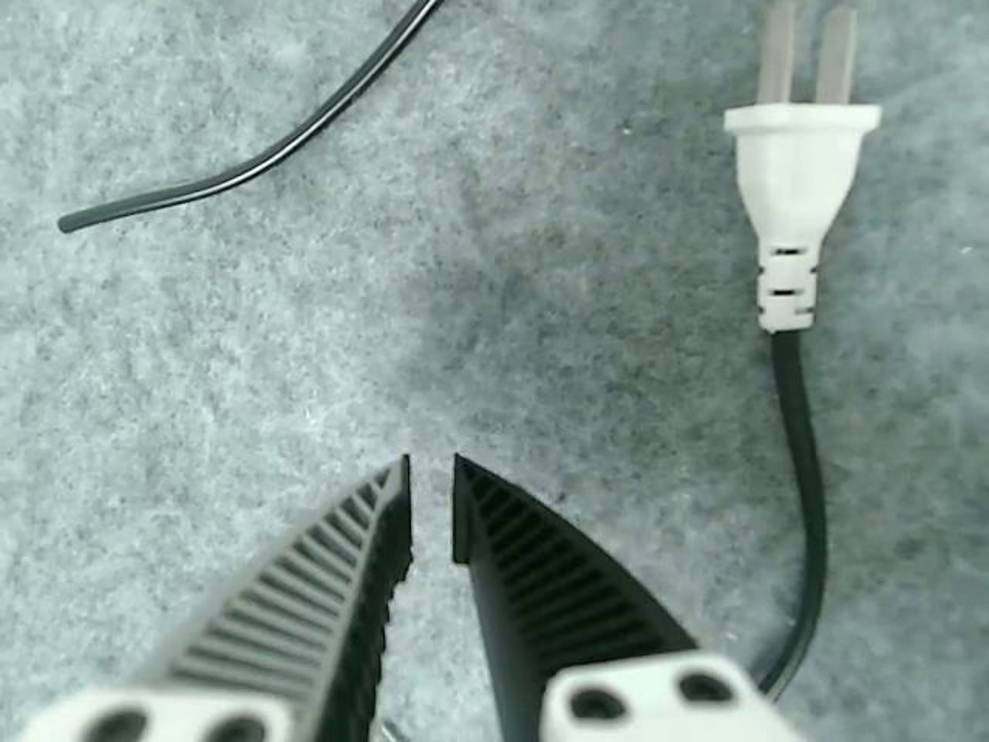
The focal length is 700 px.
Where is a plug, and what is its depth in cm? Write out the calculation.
Position in the image: (798, 150)
Edge pixels: (736, 146), (850, 184)
Apparent span = sqrt((850 - 736)**2 + (184 - 146)**2) = 120 px
Actual span ~ 2.0 cm
Distance = focal length * actual span / apparent span = 700 * 2.0 / 120 = 11.7 cm
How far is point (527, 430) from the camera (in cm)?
14.6
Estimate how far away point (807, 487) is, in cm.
12.9
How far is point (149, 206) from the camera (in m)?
0.171
